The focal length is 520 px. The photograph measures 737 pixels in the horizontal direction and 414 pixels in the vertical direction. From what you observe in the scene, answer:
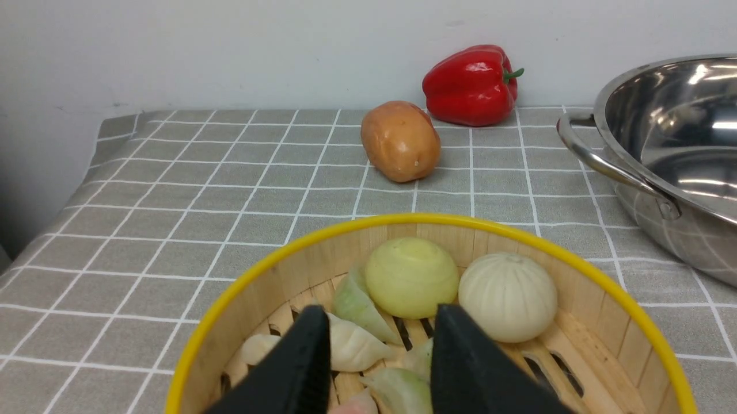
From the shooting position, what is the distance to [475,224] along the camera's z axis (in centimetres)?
31.1

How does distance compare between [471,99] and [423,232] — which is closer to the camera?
[423,232]

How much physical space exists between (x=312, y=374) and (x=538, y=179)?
0.362m

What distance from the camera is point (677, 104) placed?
1.313 feet

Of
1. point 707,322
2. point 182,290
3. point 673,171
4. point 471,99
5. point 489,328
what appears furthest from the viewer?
point 471,99

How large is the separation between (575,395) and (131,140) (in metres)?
0.438

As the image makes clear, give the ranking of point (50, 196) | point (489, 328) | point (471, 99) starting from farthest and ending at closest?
point (50, 196) > point (471, 99) > point (489, 328)

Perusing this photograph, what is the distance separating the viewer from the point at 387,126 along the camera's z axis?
0.400 m

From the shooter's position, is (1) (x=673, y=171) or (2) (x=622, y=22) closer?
(1) (x=673, y=171)

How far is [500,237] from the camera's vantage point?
30.5cm

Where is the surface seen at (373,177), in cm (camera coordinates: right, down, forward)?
(0.3, -3.0, 42.8)

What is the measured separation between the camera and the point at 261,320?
0.297 m

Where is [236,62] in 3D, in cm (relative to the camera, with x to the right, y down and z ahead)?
(-13.2, -14.8, 51.1)

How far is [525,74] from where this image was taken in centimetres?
50.8

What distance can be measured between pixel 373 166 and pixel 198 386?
0.808 ft

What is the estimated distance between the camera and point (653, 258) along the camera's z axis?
1.111 feet

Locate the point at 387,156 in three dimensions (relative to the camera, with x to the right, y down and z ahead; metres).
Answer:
(0.013, -0.044, 0.396)

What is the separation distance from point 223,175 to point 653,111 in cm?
34.6

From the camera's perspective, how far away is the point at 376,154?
1.327ft

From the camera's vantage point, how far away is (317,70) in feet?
1.682

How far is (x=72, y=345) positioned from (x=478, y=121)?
0.363 metres

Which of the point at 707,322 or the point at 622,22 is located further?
the point at 622,22

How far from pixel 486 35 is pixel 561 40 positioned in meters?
0.070
